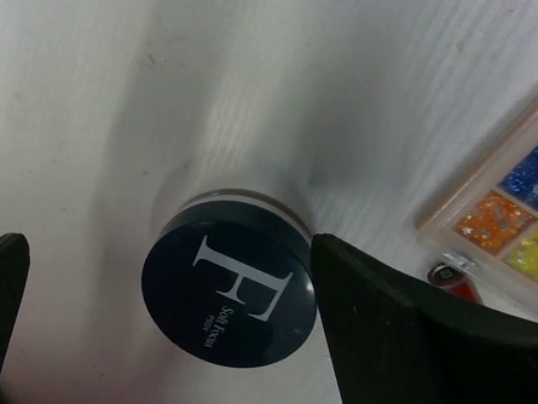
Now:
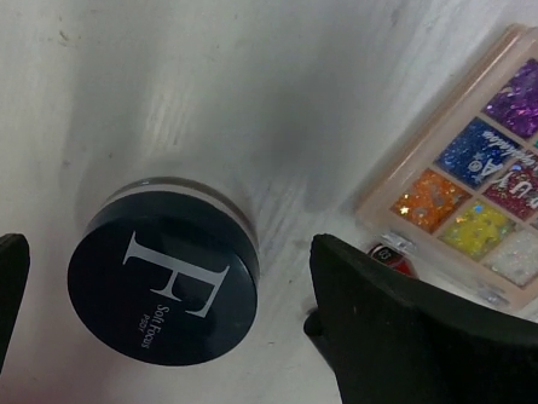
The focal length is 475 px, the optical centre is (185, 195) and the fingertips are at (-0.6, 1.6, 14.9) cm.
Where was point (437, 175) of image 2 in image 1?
[501, 198]
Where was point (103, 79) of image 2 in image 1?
[184, 98]
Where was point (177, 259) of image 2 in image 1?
[243, 264]
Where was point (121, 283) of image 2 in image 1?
[190, 284]
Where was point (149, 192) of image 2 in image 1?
[219, 201]
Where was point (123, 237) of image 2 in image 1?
[195, 241]
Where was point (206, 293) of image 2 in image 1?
[268, 297]
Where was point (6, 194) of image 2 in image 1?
[91, 199]
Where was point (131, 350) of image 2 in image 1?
[194, 348]
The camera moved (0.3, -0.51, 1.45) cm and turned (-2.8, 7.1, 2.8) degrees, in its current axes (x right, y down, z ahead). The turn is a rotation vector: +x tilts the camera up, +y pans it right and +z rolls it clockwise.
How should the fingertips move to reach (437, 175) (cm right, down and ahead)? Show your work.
Same point in image 1: (501, 198)
Lens distortion: small, but the point shifts too little to triangulate reliably
Depth ≈ 14.5 cm
Right of the camera = (x − centre x) × depth ÷ focal length = (437 − 185) × 14.5 ÷ 475 = 7.7 cm
Down from the camera = (y − centre y) × depth ÷ focal length = (175 − 195) × 14.5 ÷ 475 = -0.6 cm
Offset = (right, down, depth) − fingertips = (7.7, -0.6, 14.5) − (-0.6, 1.6, 14.9) = (8.3, -2.2, -0.4) cm
Is that point where the fingertips would close? no
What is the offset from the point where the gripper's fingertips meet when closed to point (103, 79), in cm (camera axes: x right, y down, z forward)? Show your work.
Same point in image 1: (184, 98)
Lens distortion: small
With the camera's turn undone = (184, 98) rotated by (2.8, -7.1, -2.8) degrees = (119, 74)
Disparity in x = 119 − 103 = 16 px
Pixels from centre = 119 − 185 = -66 px
Depth = (focal length × move right − pixels from centre × move ahead) ÷ disparity = (475 × 0.3 − (-66) × 1.45) ÷ 16 = (142.5 − (-95.7)) ÷ 16 = 238.2 ÷ 16 = 14.9 cm
Right of the camera = (x − centre x) × depth ÷ focal length = (103 − 185) × 14.9 ÷ 475 = -2.6 cm
Down from the camera = (y − centre y) × depth ÷ focal length = (79 − 195) × 14.9 ÷ 475 = -3.6 cm
Offset = (right, down, depth) − fingertips = (-2.6, -3.6, 14.9) − (-0.6, 1.6, 14.9) = (-2.0, -5.2, 0.0) cm
Is that point where the fingertips would close? no
